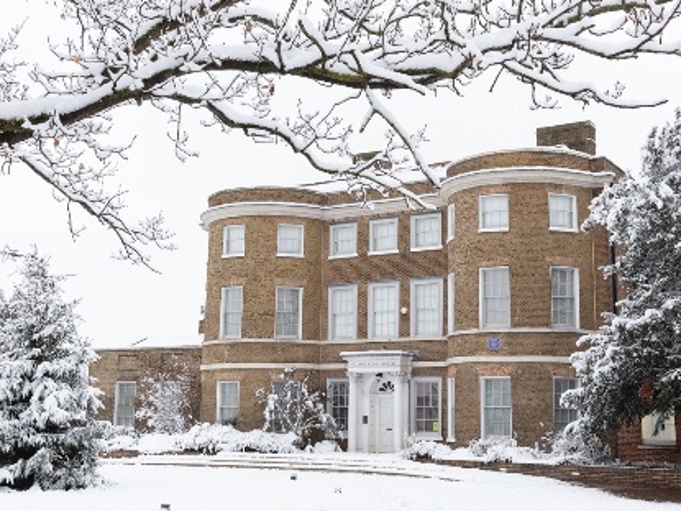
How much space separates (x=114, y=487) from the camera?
61.5ft

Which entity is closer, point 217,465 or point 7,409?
point 7,409

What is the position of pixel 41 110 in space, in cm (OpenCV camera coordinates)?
(-221, -107, 700)

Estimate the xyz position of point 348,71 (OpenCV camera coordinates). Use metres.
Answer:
(0.06, -1.38, 7.05)

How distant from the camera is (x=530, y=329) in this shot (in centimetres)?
2725

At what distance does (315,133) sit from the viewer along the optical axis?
791 cm

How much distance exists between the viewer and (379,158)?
7.80 m

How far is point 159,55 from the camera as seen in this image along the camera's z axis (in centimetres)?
711

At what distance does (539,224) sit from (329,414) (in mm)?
9723

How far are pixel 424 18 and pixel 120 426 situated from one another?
3038 centimetres

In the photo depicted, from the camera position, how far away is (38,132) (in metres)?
7.03

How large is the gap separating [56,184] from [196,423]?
2720cm

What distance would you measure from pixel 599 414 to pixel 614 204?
4400 millimetres

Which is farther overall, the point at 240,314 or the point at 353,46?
the point at 240,314

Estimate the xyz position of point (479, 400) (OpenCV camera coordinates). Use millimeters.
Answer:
(4048, 4190, 27221)

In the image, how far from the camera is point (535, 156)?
28.0 m

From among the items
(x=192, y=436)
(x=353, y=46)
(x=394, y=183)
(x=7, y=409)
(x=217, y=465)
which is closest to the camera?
(x=353, y=46)

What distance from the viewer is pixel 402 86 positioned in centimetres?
677

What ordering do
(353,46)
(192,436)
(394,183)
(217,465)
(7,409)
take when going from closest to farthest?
(353,46) → (394,183) → (7,409) → (217,465) → (192,436)

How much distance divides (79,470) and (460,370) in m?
13.0

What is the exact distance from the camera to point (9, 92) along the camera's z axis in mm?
8499

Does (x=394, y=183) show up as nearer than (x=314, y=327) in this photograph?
Yes

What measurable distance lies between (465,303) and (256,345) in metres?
7.95
